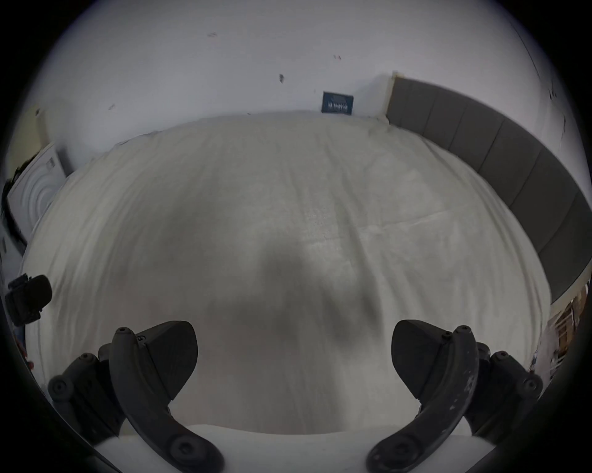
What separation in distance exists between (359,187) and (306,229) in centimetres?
12.4

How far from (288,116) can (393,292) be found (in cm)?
69.1

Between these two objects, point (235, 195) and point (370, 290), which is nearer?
point (370, 290)

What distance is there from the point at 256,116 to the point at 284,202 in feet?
2.014

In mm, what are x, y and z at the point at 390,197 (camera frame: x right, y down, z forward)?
(148, -62, 244)

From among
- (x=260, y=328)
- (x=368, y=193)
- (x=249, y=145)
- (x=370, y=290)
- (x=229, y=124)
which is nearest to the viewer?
(x=260, y=328)

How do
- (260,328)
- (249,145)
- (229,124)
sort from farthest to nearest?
(229,124)
(249,145)
(260,328)

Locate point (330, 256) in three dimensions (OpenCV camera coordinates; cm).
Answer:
(3.4, 1.9, 17.3)

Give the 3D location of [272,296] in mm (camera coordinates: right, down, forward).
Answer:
(-21, 51, 144)

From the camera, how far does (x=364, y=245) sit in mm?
183

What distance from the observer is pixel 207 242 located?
0.174 m

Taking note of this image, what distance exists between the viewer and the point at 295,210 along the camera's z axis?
212 millimetres

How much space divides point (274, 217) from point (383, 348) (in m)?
0.175

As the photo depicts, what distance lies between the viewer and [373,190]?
0.822 ft

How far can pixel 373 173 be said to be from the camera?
0.286 metres

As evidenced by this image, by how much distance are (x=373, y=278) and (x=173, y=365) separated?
0.559 feet

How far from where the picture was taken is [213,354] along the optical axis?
4.25 inches

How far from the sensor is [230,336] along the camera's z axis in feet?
0.391

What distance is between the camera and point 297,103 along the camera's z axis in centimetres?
72.6

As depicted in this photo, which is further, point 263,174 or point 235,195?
point 263,174

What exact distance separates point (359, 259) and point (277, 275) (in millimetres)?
84

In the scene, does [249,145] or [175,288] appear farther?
[249,145]

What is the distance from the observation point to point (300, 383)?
10.0 centimetres
